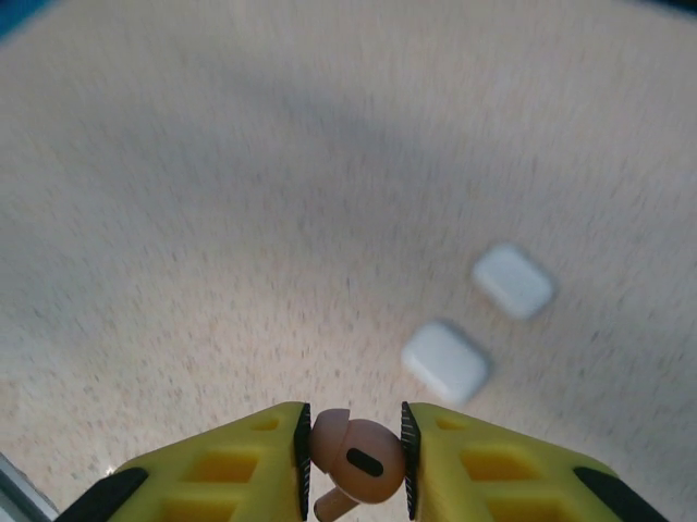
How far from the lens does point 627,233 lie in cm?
35.5

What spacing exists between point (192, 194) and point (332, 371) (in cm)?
21.4

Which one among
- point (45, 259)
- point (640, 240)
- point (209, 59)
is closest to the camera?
point (640, 240)

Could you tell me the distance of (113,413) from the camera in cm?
32.2

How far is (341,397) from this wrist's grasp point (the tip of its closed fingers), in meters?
0.233

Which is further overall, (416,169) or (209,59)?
(209,59)

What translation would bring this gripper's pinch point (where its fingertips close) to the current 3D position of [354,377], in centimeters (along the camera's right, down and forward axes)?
(0.2, 5.0, 22.9)

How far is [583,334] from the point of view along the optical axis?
1.062 ft

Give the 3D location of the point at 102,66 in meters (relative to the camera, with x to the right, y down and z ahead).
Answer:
(-0.281, -0.226, 0.479)

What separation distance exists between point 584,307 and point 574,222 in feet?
0.251

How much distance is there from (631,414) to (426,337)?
0.154 metres

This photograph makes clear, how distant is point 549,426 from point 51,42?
0.655 meters

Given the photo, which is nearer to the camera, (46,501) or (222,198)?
(46,501)

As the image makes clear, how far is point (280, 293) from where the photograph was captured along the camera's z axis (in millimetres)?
354

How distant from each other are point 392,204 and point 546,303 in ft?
0.494

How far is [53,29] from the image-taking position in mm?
510

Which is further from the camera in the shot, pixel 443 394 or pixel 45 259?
pixel 45 259

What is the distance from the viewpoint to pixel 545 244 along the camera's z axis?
356 millimetres

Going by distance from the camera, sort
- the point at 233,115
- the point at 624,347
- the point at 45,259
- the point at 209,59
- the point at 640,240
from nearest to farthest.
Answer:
the point at 624,347 < the point at 640,240 < the point at 45,259 < the point at 233,115 < the point at 209,59

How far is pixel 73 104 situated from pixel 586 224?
529 millimetres

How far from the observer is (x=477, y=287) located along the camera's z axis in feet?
1.130

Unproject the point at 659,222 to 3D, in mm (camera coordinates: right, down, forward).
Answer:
(262, -36, 357)

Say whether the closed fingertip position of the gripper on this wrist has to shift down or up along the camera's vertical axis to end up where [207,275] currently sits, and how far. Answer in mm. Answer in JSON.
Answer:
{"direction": "up", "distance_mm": 26}

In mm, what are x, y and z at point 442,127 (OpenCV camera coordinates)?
(90, -133, 412)

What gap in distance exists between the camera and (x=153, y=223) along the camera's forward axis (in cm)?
38.9

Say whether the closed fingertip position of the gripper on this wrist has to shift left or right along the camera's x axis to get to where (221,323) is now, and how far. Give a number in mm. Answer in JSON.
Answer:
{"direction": "left", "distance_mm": 106}

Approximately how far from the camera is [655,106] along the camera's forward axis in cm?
40.6
